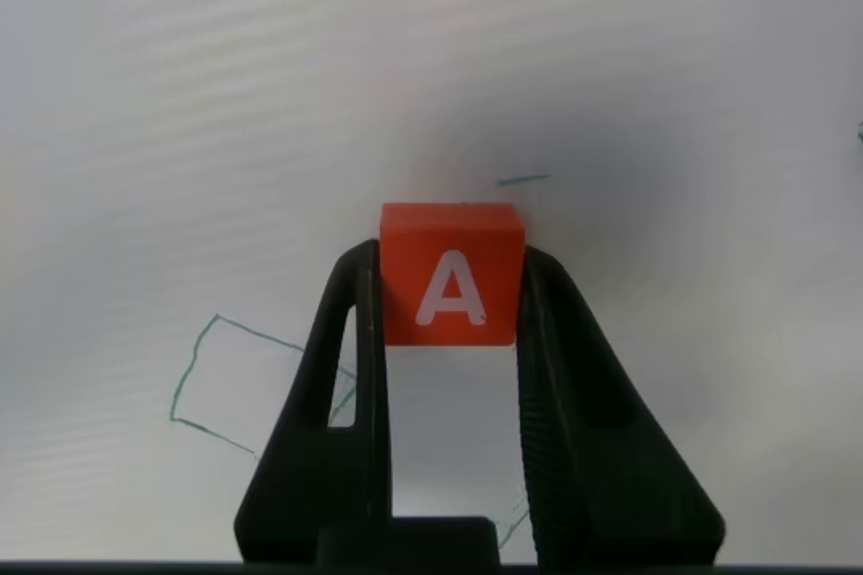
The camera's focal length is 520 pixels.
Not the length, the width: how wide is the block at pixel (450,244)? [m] Around 0.029 meters
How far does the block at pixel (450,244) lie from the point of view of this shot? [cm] Around 10.6 centimeters
